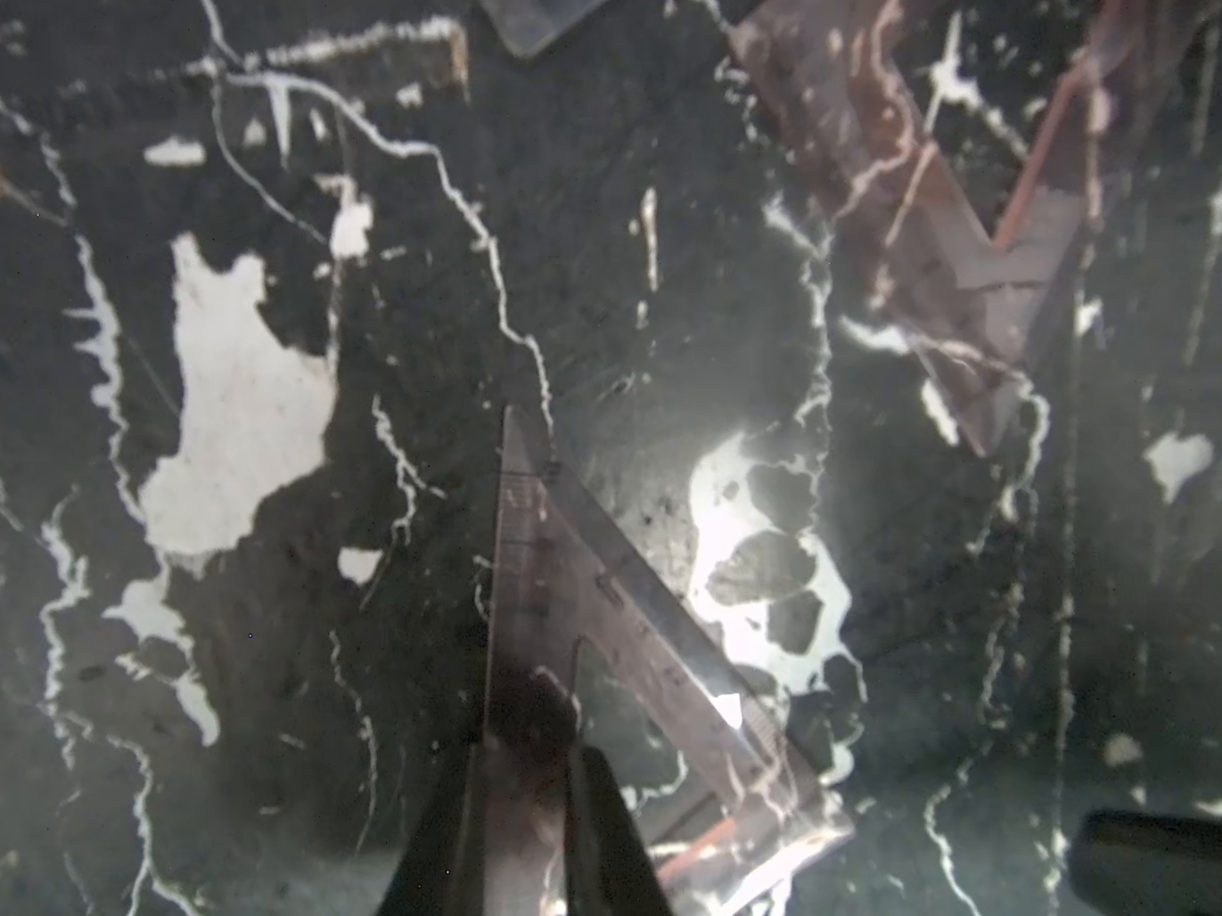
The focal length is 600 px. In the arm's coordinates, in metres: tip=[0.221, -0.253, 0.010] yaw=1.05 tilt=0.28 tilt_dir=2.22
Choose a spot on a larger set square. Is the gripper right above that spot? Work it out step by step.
Larger set square: pixel (850, 149)
Going straight down, the gripper lands at: (528, 771)
Gap right in the image ~ 0.044 m
Gap up in the image ~ 0.089 m
Image right, in the arm's axes = (cos(yaw), sin(yaw)) = (cos(1.05), sin(1.05)) = (0.498, 0.867)
Image up, in the arm's axes = (-sin(yaw), cos(yaw)) = (-0.867, 0.498)
Move = gap right * image right + gap up * image up = 0.044 * (0.498, 0.867) + 0.089 * (-0.867, 0.498) = (-0.055, 0.082) m
Target = tip + move = (0.221, -0.253) + (-0.055, 0.082) = (0.166, -0.171) m
Length of the move = sqrt((-0.055)**2 + 0.082**2) = 0.099 m
Lined up (within 0.02 m)? 0.099 >= 0.02, so no
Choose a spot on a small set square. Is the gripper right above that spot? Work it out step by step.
Small set square: pixel (620, 624)
Going straight down, the gripper lands at: (528, 771)
Gap right in the image ~ 0.014 m
Gap up in the image ~ 0.023 m
Image right, in the arm's axes = (cos(yaw), sin(yaw)) = (cos(1.05), sin(1.05)) = (0.498, 0.867)
Image up, in the arm's axes = (-sin(yaw), cos(yaw)) = (-0.867, 0.498)
Move = gap right * image right + gap up * image up = 0.014 * (0.498, 0.867) + 0.023 * (-0.867, 0.498) = (-0.013, 0.024) m
Target = tip + move = (0.221, -0.253) + (-0.013, 0.024) = (0.208, -0.229) m
Length of the move = sqrt((-0.013)**2 + 0.024**2) = 0.027 m
Lined up (within 0.02 m)? 0.027 >= 0.02, so no
